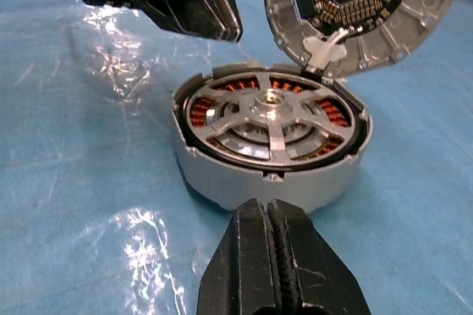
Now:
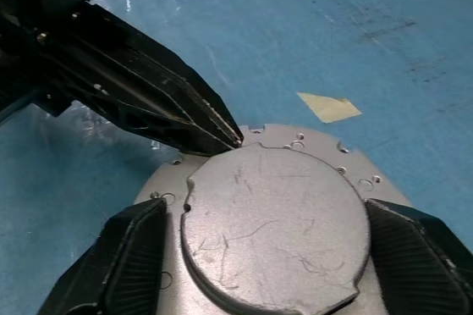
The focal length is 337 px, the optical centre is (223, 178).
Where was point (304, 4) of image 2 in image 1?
hidden
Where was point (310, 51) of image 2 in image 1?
hidden
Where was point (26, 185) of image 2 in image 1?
[95, 98]
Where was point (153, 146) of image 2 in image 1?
hidden
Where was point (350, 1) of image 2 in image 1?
hidden
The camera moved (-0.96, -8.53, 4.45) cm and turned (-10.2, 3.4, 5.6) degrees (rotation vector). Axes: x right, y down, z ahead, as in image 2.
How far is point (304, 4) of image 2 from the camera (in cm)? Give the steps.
Match in image 1: hidden, so can't triangulate
Estimated depth ≈ 26.4 cm
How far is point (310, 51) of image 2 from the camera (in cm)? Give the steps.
Match in image 1: hidden, so can't triangulate
Estimated depth ≈ 22.7 cm
